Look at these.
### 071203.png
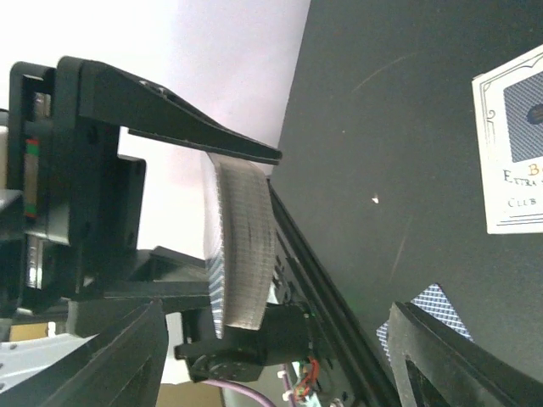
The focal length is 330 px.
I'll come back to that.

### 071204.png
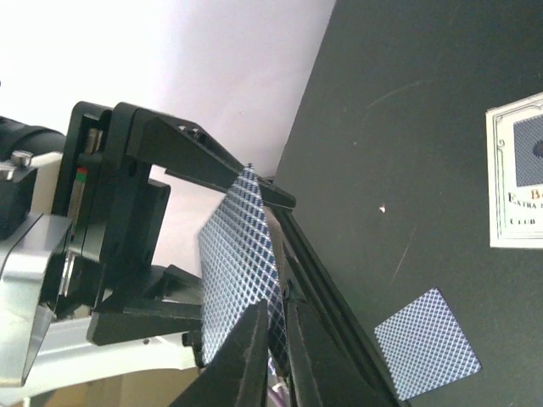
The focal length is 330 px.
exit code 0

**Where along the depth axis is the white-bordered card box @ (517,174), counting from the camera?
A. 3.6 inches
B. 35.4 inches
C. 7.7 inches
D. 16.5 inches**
C.

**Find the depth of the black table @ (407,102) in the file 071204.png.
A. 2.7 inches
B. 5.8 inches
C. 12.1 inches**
C.

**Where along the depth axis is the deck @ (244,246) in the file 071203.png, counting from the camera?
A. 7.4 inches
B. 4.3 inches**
B.

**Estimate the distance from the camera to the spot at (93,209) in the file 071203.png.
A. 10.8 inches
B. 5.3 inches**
B.

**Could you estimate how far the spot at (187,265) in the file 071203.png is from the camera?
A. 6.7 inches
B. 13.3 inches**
A.

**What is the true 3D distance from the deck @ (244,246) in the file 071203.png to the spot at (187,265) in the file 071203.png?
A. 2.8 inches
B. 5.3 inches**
A.

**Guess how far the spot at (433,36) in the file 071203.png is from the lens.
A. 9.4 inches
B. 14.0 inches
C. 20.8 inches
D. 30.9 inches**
A.

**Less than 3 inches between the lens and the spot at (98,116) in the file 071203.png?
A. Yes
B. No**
B.

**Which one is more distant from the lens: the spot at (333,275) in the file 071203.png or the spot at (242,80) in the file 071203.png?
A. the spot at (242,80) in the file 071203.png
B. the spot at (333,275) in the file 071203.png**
A.

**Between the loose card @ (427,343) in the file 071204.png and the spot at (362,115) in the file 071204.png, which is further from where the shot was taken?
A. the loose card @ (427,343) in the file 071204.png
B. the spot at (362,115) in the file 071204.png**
B.

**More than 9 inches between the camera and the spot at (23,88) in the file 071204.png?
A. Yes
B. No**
A.

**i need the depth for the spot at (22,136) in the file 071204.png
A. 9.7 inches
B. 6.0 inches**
B.

